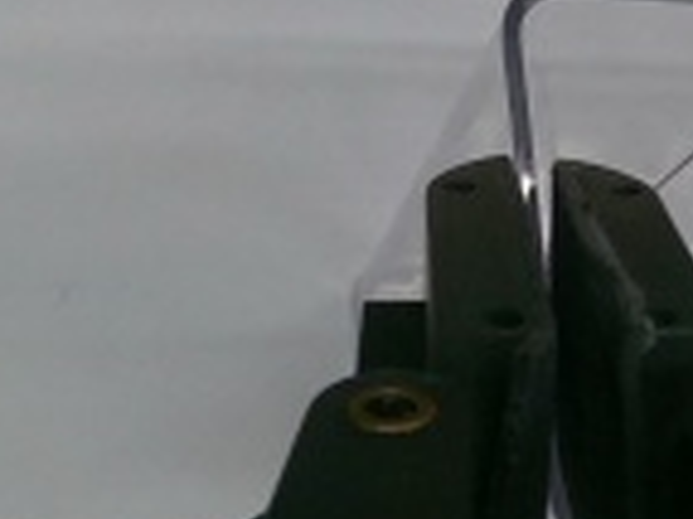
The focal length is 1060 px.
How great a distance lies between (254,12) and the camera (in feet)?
0.729

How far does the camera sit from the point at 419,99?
222 mm

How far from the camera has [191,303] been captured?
20.2 cm

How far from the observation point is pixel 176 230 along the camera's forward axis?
0.206 m

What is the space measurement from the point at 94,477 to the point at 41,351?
2.5 cm

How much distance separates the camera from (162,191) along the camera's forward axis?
0.208 meters

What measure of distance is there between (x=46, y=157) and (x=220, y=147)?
33 millimetres

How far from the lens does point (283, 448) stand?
19.5cm

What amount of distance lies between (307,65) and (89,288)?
63 millimetres

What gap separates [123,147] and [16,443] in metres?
0.059

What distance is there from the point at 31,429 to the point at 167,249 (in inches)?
1.58

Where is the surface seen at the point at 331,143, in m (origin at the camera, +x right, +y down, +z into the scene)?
(-0.002, -0.024, 0.216)

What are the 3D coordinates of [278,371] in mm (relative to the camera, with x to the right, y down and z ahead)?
(-12, 21, 200)

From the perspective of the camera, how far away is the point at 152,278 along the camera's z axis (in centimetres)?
20.2

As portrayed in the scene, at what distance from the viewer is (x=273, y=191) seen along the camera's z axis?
21.1 centimetres

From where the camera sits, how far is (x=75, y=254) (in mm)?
202

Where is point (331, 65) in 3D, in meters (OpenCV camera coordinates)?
(-0.002, -0.041, 0.221)
